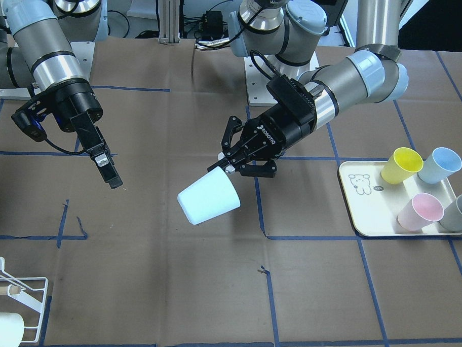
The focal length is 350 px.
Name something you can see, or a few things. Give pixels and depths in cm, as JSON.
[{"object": "pink cup", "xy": [423, 209], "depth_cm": 88.1}, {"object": "aluminium frame post", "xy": [169, 9], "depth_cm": 109.0}, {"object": "yellow cup", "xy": [404, 162], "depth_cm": 94.4}, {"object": "cream bunny tray", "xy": [375, 205], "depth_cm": 91.9}]
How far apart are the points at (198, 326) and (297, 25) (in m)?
0.789
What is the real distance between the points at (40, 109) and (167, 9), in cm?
68.9
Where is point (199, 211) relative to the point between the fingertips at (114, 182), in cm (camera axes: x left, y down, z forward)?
-13.8, 4.6, -1.9
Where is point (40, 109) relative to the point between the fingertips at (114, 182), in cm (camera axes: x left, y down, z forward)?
11.8, -11.8, -0.6
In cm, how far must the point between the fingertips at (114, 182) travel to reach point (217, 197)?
17.0
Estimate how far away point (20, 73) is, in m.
0.650
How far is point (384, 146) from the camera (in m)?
1.020
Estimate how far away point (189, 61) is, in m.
1.145
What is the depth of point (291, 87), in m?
0.523
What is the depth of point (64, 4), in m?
0.878
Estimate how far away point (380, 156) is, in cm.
100.2
